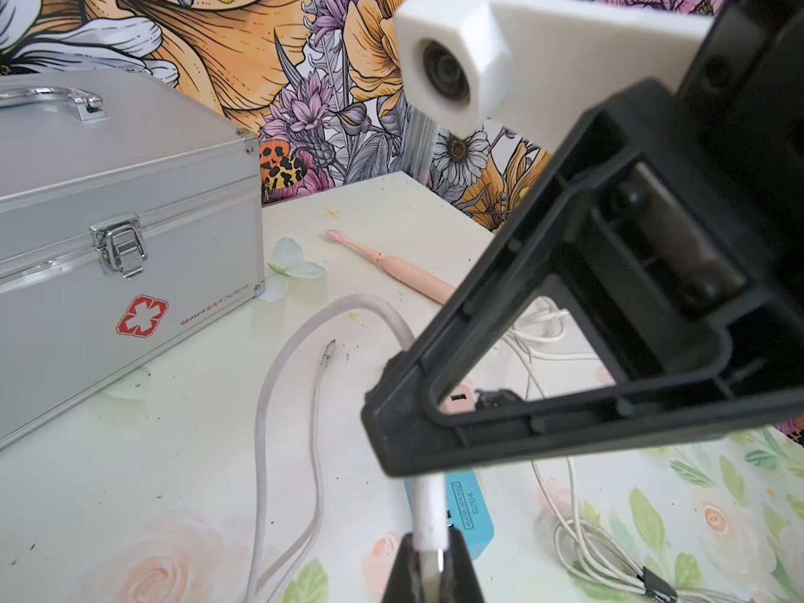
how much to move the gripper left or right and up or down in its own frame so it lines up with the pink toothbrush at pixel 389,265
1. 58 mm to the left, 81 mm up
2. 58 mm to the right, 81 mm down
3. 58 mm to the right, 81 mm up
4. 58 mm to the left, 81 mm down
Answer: 4.
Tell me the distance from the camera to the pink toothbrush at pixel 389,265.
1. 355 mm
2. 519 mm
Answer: 2.
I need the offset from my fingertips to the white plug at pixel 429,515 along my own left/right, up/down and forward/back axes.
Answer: 2 mm to the left, 16 mm up, 2 mm back
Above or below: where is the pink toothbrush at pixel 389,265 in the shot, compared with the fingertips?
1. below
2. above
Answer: 2.
